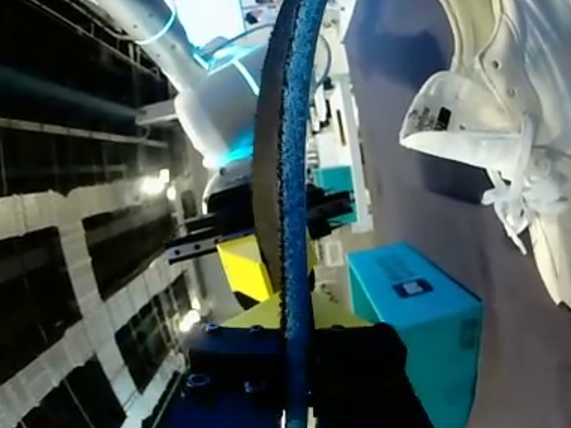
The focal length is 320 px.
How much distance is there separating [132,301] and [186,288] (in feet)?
6.888

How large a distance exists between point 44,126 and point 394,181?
200.88 inches

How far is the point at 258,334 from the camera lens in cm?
8.8

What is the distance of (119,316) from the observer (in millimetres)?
5194

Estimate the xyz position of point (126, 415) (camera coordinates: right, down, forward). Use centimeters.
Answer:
(-300.6, 393.5, 458.4)

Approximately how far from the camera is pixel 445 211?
452mm

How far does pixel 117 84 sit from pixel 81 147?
5.284 feet

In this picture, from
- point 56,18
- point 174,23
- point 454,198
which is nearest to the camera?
point 454,198

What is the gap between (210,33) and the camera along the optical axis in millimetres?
1759

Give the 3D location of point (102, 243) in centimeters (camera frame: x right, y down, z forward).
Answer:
(-331.4, 62.1, 508.3)

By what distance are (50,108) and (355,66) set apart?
197.72 inches

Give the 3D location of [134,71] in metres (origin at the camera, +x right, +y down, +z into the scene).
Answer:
(-3.372, -3.017, 5.863)

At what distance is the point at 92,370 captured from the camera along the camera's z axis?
13.543ft

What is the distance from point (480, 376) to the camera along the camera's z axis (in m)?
0.360

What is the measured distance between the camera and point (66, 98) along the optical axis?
4.020 metres

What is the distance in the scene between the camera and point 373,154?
0.867m

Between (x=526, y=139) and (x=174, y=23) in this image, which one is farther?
(x=174, y=23)

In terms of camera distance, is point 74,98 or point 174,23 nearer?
point 174,23

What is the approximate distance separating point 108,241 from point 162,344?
2.839m

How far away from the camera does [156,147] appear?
6.870m

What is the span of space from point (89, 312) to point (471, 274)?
5.634 metres

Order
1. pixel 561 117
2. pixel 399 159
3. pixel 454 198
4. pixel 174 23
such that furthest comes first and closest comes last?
1. pixel 399 159
2. pixel 174 23
3. pixel 454 198
4. pixel 561 117

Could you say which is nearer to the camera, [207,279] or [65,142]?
[65,142]
